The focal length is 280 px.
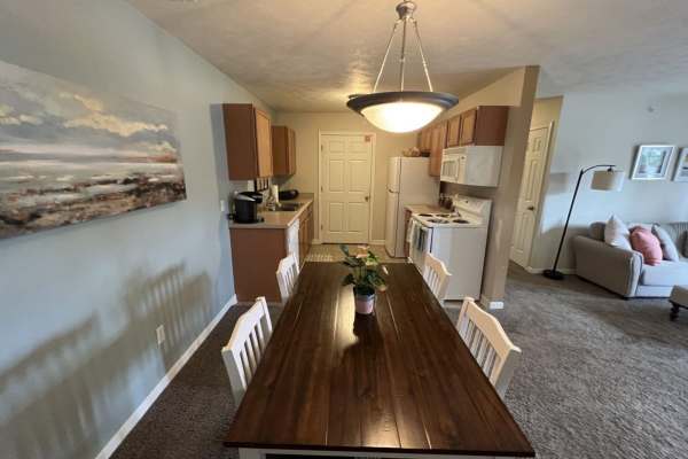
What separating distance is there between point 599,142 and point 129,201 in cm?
525

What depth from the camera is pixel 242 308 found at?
3.09m

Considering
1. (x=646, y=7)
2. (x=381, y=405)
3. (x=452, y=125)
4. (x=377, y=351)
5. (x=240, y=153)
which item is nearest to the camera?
(x=381, y=405)

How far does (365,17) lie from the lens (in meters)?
1.74

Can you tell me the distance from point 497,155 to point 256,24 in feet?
8.09

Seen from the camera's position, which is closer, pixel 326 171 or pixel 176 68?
pixel 176 68

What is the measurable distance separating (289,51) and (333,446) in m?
2.55

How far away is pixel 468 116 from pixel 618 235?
8.13 feet

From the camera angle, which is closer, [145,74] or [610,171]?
[145,74]

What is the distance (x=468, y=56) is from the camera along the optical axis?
2348 mm

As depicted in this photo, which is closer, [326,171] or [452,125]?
[452,125]

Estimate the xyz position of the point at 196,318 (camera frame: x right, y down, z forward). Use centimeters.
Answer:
(-125, 76, 239)

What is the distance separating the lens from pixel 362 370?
1092 millimetres

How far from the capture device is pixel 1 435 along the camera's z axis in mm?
1027

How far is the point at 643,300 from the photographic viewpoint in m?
3.31

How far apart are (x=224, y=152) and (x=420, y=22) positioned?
80.9 inches

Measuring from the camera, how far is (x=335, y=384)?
1.01 meters

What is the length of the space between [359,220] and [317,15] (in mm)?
4002

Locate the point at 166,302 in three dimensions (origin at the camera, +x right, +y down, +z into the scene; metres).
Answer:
(-1.24, 0.51, 1.98)

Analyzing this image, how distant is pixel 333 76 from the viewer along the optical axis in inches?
115

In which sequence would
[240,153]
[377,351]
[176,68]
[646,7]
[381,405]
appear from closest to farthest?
[381,405]
[377,351]
[646,7]
[176,68]
[240,153]

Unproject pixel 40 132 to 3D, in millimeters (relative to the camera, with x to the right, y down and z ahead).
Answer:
(-1208, -386, 1122)

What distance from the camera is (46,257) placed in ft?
3.88
